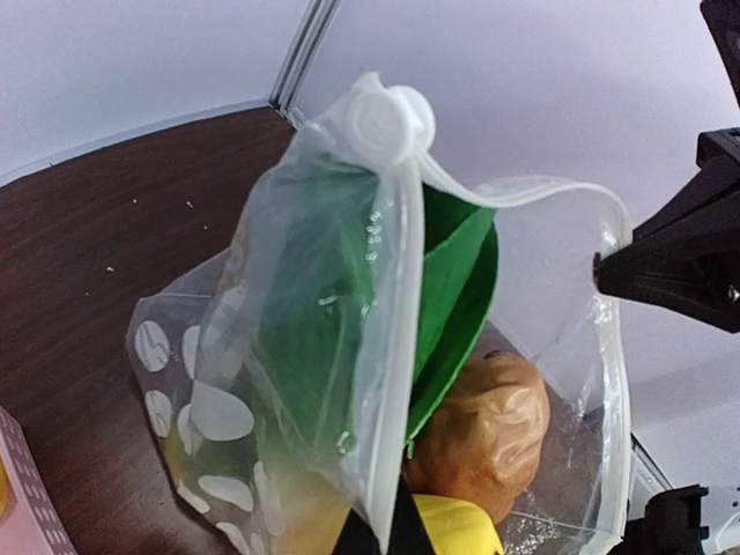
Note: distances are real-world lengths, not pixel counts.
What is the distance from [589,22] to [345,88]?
0.345 m

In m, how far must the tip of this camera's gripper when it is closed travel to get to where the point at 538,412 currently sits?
0.076

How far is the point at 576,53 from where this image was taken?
0.335m

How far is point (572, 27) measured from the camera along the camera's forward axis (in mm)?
322

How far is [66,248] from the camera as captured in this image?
0.272 meters

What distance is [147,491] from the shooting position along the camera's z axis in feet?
0.701

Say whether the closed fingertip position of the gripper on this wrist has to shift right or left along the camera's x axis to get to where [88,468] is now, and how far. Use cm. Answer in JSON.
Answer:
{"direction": "left", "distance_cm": 20.5}

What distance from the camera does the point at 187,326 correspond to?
0.291 m

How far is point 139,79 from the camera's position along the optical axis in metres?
0.344

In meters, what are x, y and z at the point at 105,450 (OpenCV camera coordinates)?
(-0.195, 0.114, 0.214)

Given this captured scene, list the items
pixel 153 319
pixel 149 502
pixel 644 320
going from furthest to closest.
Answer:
1. pixel 644 320
2. pixel 153 319
3. pixel 149 502

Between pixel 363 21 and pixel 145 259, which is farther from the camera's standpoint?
pixel 363 21

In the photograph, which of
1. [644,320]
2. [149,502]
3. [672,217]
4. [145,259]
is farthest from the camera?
[644,320]

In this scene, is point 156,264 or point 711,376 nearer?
point 156,264

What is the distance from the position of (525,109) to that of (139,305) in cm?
44.8

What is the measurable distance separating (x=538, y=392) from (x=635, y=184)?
35.4cm

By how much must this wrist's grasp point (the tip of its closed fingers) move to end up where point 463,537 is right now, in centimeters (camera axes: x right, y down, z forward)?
(2.7, 3.0, 1.7)

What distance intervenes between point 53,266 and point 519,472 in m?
0.373

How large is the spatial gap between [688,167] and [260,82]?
57.9cm

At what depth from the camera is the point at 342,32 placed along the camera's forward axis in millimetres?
472

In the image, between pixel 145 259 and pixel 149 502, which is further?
pixel 145 259

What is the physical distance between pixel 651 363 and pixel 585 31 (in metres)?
0.425

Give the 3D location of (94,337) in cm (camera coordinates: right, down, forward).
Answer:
(-22.7, 3.8, 25.1)

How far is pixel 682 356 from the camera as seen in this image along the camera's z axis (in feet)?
1.326

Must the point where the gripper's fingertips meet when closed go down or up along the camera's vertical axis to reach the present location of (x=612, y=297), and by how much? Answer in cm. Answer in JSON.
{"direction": "up", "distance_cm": 4.9}

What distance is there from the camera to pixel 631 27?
0.286 metres

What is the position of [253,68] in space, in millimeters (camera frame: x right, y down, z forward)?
(-181, -317, 478)
